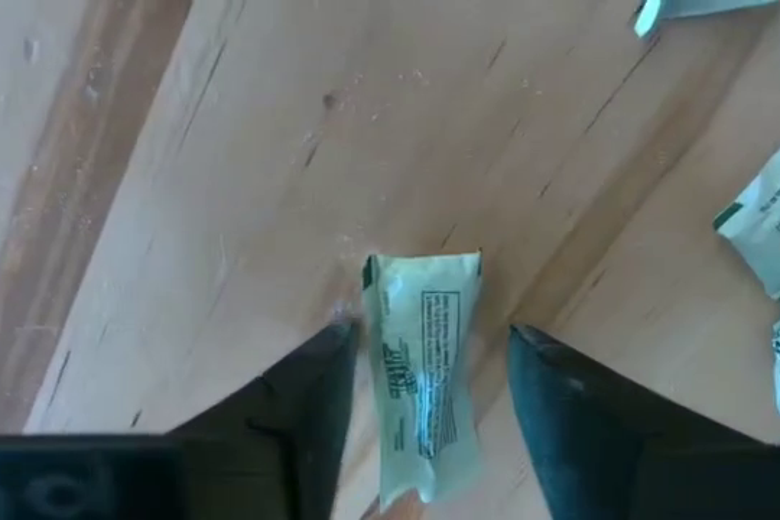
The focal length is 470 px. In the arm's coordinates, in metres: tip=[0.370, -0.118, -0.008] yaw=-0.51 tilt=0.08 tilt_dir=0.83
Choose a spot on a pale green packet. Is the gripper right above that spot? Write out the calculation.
Pale green packet: pixel (418, 289)
Going straight down, the gripper lands at: (438, 345)
Error right in the image ≈ -0.006 m
Error up in the image ≈ 0.021 m
Image right, in the arm's axes = (cos(yaw), sin(yaw)) = (cos(-0.51), sin(-0.51)) = (0.873, -0.488)
Image up, in the arm's axes = (-sin(yaw), cos(yaw)) = (0.488, 0.873)
Move = error right × image right + error up × image up = -0.006 × (0.873, -0.488) + 0.021 × (0.488, 0.873) = (0.005, 0.021) m
Goal = tip + move = (0.370, -0.118) + (0.005, 0.021) = (0.375, -0.097) m
Length of the move = √(0.005² + 0.021²) = 0.022 m
Lined up (within 0.02 m)? 0.022 ≥ 0.02, so no
